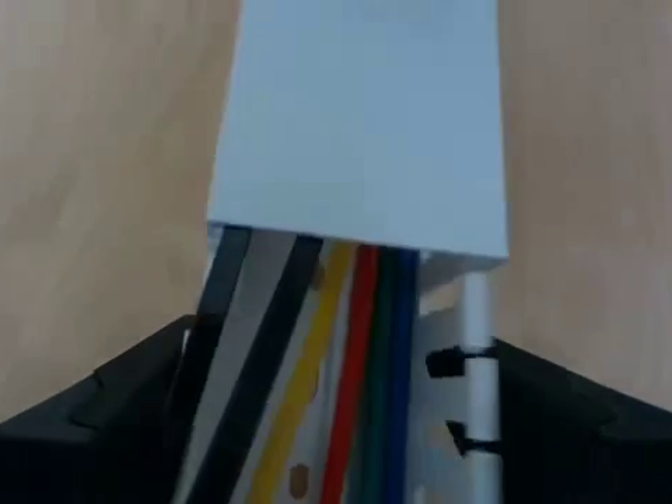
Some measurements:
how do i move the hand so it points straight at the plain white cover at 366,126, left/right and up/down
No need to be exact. Go 6 millimeters right and 49 millimeters up.
